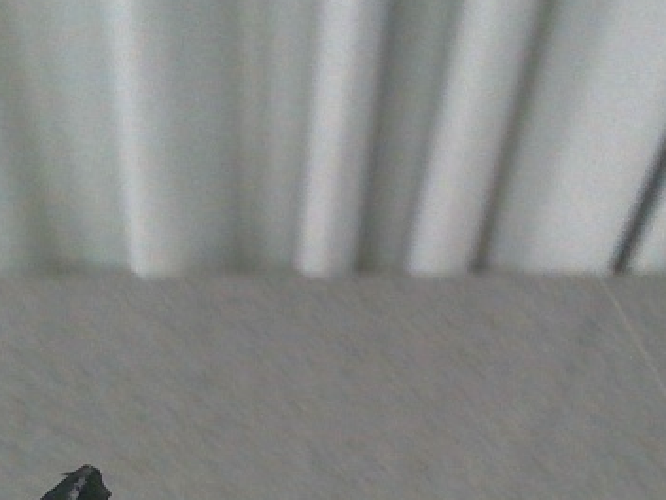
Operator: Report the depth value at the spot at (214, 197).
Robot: Somewhere near 50.7 cm.
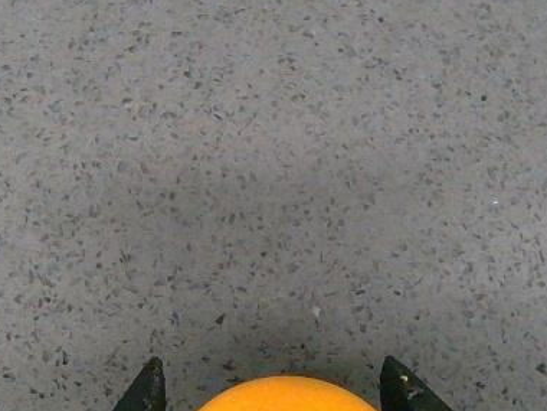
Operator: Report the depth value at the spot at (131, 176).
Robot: Somewhere near 17.0 cm.
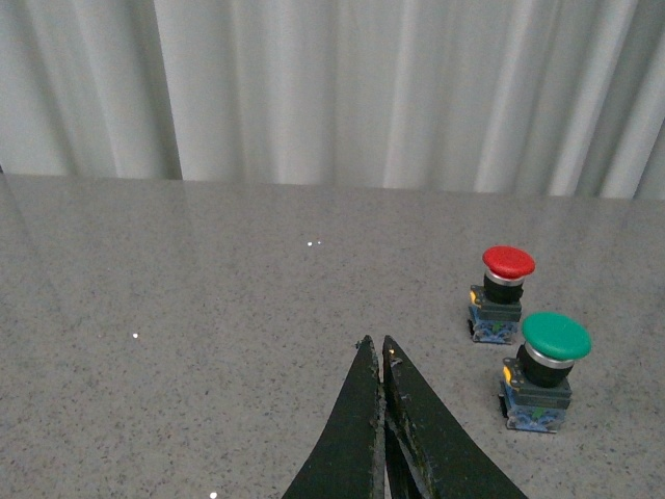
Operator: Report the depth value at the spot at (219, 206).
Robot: Somewhere near 56.7 cm.
